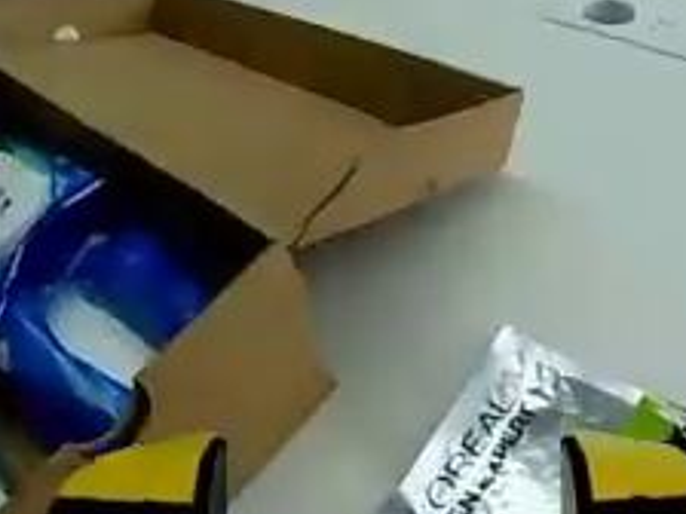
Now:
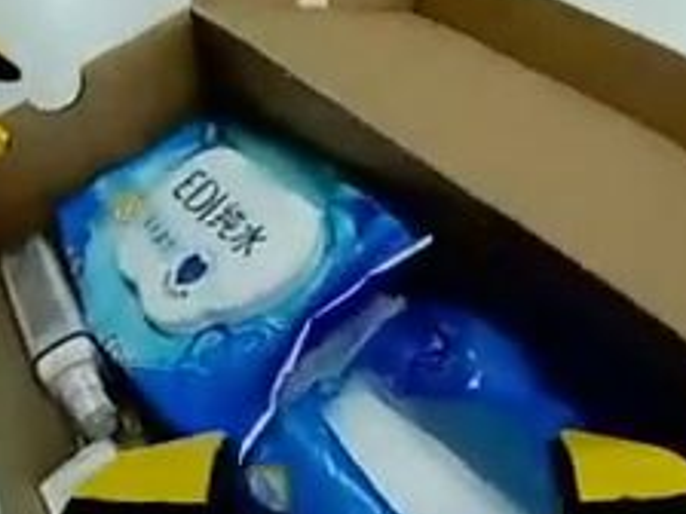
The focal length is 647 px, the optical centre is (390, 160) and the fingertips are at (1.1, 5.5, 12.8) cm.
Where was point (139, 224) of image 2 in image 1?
out of view
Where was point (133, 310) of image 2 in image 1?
out of view
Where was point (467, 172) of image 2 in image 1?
[121, 132]
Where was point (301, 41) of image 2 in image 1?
[47, 65]
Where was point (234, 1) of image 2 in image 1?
[1, 42]
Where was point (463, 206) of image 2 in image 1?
[123, 156]
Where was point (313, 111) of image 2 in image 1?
[47, 114]
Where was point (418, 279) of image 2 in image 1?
[112, 219]
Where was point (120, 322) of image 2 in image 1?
out of view
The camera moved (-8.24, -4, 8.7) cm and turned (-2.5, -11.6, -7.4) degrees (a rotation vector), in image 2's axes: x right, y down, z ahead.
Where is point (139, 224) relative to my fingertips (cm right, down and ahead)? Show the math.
Same point in image 1: out of view, so can't triangulate
Estimated depth ≈ 26.8 cm
Right of the camera ≈ -11.0 cm
Down from the camera ≈ 2.8 cm
Offset = (right, down, depth) - fingertips = (-11.0, 2.8, 26.8) - (1.1, 5.5, 12.8) = (-12.1, -2.7, 14.0) cm
Would closing now pinch that exact spot? no
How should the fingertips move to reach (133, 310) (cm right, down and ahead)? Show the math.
Same point in image 1: out of view, so can't triangulate
Estimated depth ≈ 23.2 cm
Right of the camera ≈ -10.0 cm
Down from the camera ≈ 5.8 cm
Offset = (right, down, depth) - fingertips = (-10.0, 5.8, 23.2) - (1.1, 5.5, 12.8) = (-11.1, 0.3, 10.4) cm
Would closing now pinch that exact spot? no
